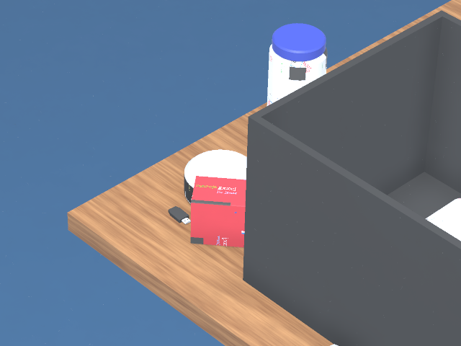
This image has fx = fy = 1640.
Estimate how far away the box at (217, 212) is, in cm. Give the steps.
Physical size ≈ 7.5 cm
Edges: (216, 244), (219, 177)
Size in pixels = √((219 − 216)² + (244 − 177)²) = 67 px
Depth = focal length × physical size / size in pixels = 1640 × 7.5 / 67 = 183.6 cm
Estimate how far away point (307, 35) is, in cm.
192.7
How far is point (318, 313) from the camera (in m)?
1.709
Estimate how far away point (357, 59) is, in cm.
174.0
